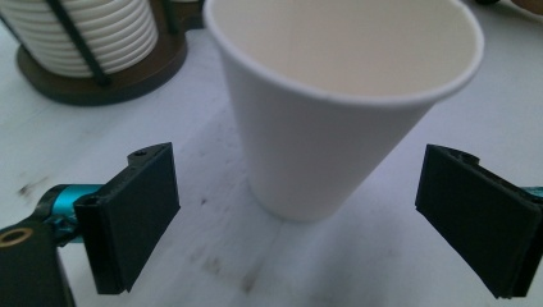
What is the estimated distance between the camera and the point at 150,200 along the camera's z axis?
8.0 cm

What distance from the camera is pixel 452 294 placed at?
120 millimetres

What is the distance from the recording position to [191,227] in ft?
0.429

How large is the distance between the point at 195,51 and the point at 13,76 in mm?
119

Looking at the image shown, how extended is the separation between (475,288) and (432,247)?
2.2 cm

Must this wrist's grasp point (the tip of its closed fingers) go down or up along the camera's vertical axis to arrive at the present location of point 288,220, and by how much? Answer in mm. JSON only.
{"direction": "down", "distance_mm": 25}

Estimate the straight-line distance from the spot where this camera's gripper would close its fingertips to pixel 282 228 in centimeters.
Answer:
3.5

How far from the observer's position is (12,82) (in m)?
0.179

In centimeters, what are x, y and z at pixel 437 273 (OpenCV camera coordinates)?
(7.5, 5.4, 12.5)

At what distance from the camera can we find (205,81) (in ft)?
0.626

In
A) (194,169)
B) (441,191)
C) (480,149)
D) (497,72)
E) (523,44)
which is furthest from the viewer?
(523,44)

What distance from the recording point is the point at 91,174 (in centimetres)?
14.4

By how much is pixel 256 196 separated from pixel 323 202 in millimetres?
39

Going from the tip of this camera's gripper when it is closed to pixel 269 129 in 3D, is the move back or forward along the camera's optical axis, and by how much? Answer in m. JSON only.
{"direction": "back", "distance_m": 0.036}

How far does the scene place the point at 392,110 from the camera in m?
0.061

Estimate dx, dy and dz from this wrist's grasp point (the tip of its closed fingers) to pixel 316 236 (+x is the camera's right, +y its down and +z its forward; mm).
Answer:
(12, 32, 18)

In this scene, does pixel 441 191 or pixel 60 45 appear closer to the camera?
pixel 441 191

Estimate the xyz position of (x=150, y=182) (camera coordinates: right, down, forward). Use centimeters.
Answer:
(-3.5, 0.8, 8.0)

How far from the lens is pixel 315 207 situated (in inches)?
4.62

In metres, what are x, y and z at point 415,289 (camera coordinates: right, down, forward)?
(0.063, 0.059, 0.120)

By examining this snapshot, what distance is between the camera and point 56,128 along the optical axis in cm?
16.0

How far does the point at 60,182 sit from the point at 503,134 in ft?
0.856

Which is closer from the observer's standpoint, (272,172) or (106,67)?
(272,172)

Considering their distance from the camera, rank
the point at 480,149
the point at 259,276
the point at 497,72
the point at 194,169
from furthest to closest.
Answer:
the point at 497,72 → the point at 480,149 → the point at 194,169 → the point at 259,276

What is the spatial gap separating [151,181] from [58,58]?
0.429 ft

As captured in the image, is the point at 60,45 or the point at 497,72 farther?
the point at 497,72

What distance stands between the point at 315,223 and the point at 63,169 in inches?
5.25
